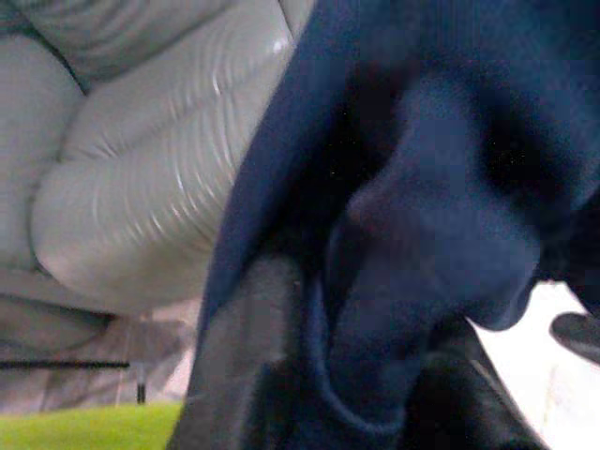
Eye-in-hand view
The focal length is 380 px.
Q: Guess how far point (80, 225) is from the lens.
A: Around 0.621 m.
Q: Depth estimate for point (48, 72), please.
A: The depth is 0.860 m.
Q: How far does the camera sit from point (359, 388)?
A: Somewhere near 0.060 m.
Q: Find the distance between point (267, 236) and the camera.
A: 0.073 m, roughly.
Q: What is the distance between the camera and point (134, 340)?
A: It's roughly 1.020 m from the lens.
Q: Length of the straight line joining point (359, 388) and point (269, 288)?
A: approx 0.021 m
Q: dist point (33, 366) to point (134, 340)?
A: ~0.255 m
